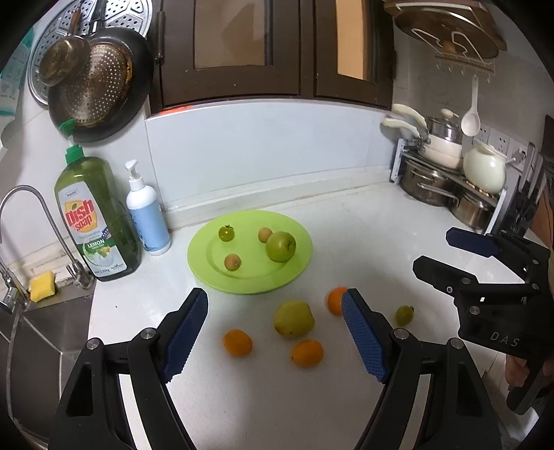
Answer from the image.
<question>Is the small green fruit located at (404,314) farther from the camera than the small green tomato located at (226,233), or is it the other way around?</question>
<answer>The small green tomato is more distant.</answer>
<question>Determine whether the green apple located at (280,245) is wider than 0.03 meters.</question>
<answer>yes</answer>
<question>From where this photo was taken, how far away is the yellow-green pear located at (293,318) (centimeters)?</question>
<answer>That's 23.2 centimeters.</answer>
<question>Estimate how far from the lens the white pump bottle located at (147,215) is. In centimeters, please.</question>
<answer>It's about 32.2 centimeters away.</answer>
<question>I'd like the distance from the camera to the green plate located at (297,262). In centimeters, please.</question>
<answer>34.3 centimeters.</answer>
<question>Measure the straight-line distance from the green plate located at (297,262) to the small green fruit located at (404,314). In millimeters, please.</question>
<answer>That's roughly 188 millimeters.</answer>
